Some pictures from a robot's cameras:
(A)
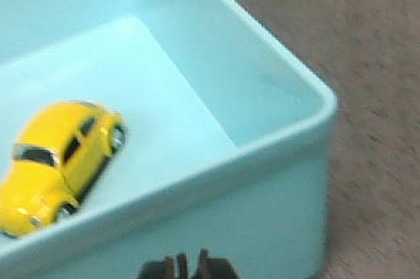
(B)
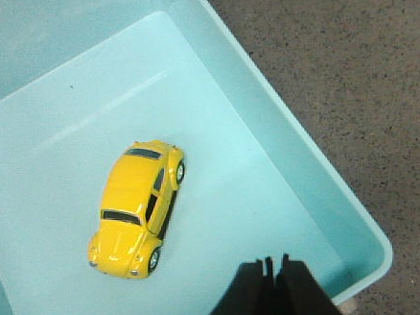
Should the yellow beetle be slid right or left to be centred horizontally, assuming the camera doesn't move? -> right
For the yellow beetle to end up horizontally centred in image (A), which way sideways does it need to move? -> right
